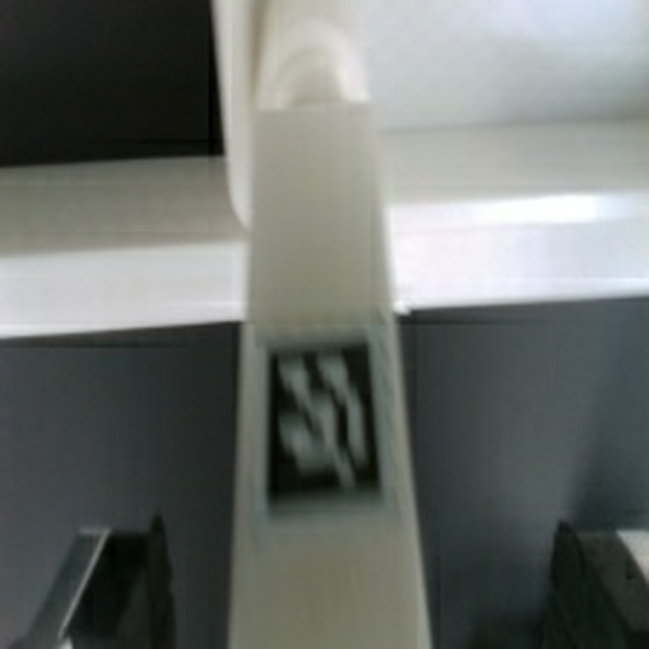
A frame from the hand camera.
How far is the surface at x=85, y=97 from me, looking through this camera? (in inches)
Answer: Around 6 in.
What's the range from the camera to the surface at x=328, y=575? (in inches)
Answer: Around 3 in.
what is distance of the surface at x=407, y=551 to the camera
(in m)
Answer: Around 0.08 m.
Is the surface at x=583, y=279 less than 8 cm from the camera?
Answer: No.
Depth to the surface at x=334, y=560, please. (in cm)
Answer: Around 8 cm.
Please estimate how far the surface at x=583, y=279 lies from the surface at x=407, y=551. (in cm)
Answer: Around 13 cm.
